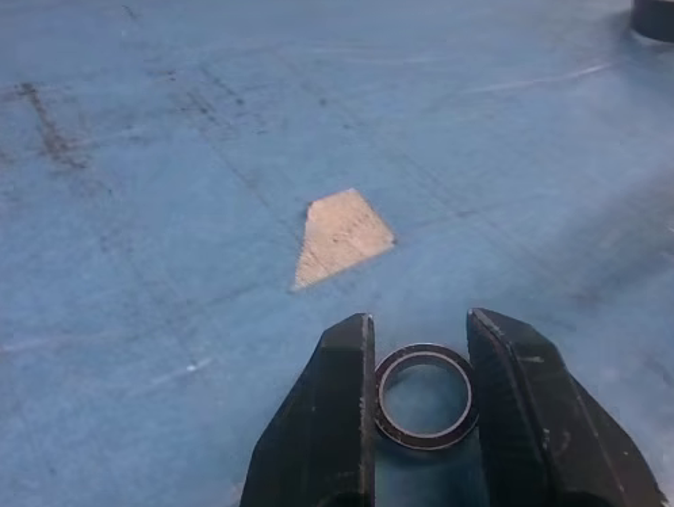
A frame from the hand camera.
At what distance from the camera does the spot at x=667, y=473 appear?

Approx. 4 inches

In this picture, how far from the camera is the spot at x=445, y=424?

Approx. 4 inches

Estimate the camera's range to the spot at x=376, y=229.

Approx. 5 inches

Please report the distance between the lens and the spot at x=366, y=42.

Approx. 9 inches

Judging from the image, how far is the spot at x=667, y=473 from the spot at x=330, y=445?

Approx. 3 inches

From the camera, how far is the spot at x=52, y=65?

Approx. 8 inches

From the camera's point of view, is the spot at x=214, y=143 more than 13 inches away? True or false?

False

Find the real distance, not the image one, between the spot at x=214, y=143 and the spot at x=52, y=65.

Approx. 3 inches

